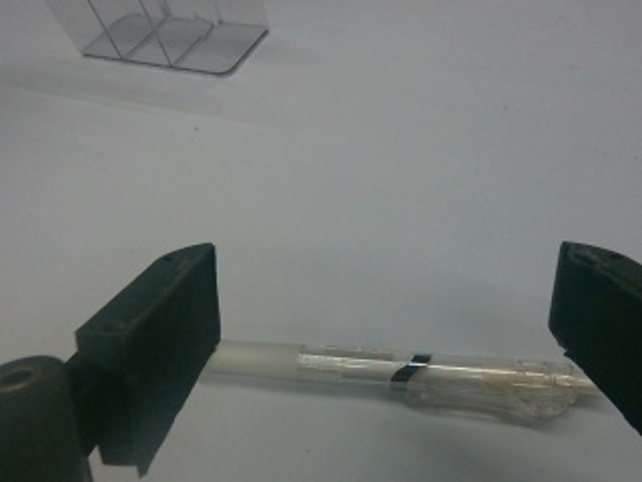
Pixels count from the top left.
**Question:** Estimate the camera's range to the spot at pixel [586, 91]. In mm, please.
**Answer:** 219 mm

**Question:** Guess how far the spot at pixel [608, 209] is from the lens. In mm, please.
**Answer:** 175 mm

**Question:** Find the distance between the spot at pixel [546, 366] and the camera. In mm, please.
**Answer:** 134 mm

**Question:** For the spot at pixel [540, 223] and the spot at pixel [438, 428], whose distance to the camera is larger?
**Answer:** the spot at pixel [540, 223]

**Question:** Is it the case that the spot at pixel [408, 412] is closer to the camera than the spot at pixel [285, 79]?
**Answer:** yes

